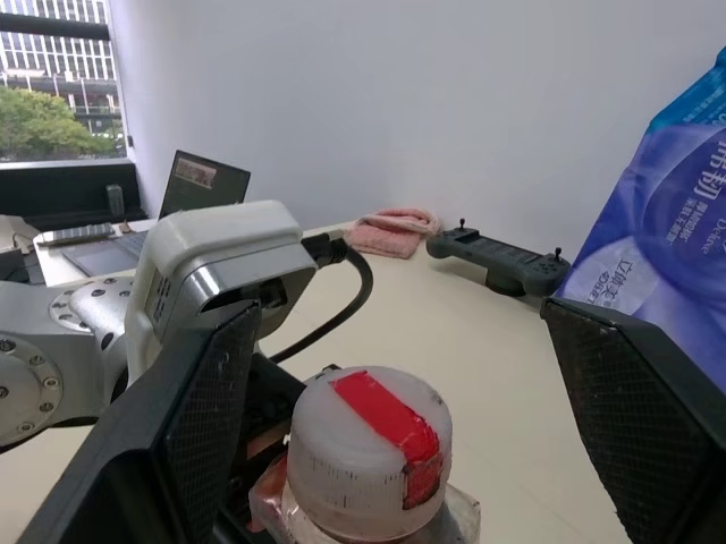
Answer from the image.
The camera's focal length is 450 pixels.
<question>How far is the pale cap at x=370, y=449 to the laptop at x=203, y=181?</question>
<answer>About 105 cm, straight-line.</answer>
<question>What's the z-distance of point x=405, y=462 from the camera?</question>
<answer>It's roughly 9 cm from the lens.</answer>
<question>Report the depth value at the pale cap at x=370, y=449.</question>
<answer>Close to 9 cm.</answer>
